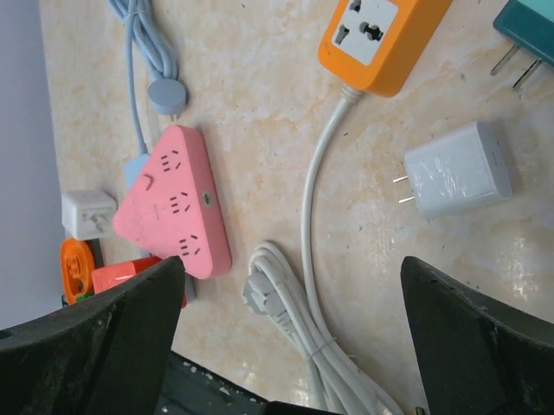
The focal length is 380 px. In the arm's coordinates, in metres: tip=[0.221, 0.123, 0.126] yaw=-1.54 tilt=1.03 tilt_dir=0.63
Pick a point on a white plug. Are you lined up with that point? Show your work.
White plug: at (454, 166)
Where the gripper would land if it went straight down: (421, 232)
Offset right in the image ~ 0.030 m
Offset up in the image ~ 0.040 m
Image right, in the arm's axes = (cos(yaw), sin(yaw)) = (cos(-1.54), sin(-1.54)) = (0.031, -1.000)
Image up, in the arm's axes = (-sin(yaw), cos(yaw)) = (1.000, 0.031)
Move = offset right * image right + offset up * image up = 0.030 * (0.031, -1.000) + 0.040 * (1.000, 0.031) = (0.041, -0.029) m
Goal = tip + move = (0.221, 0.123) + (0.041, -0.029) = (0.262, 0.094) m
Distance to move = sqrt(0.041**2 + (-0.029)**2) = 0.050 m
Lined up (within 0.02 m)? 0.050 >= 0.02, so no
